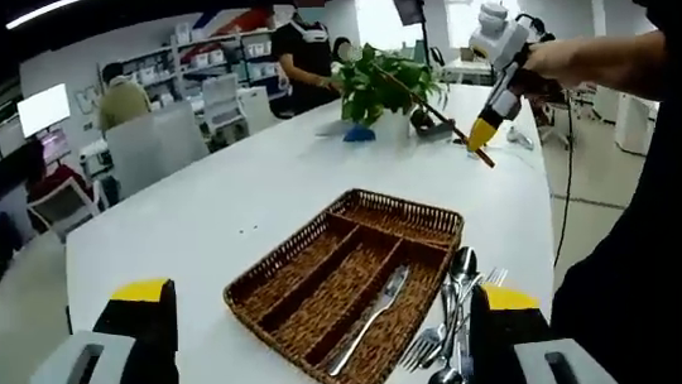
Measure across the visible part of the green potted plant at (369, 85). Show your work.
Physical size ≈ 27.4 cm
Edge pixels: (336, 74), (415, 102)
Apparent size = √((415 - 336)² + (102 - 74)²) = 84 px
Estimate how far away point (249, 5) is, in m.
4.89
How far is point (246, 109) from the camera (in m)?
2.97
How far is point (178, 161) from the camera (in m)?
1.07
